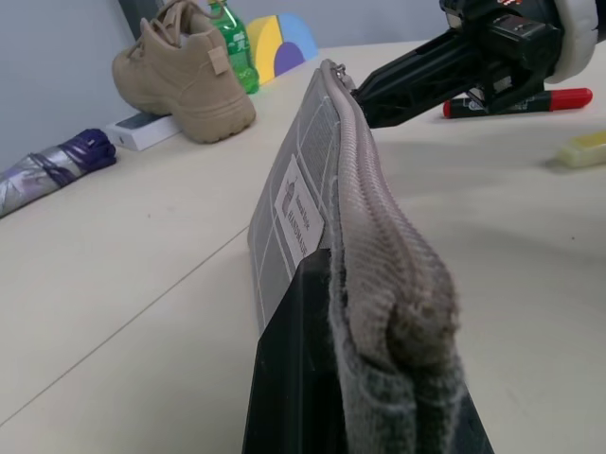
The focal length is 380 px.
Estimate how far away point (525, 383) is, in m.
0.148
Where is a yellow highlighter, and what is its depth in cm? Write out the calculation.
Position in the image: (579, 149)
Opposite edges: (578, 137), (584, 167)
Span in the image = sqrt((584 - 578)^2 + (167 - 137)^2) = 31 px
Real span: about 2.3 cm
Depth = focal length * real span / span in the image = 380 * 2.3 / 31 = 28.2 cm
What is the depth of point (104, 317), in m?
0.249
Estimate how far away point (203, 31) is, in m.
0.455
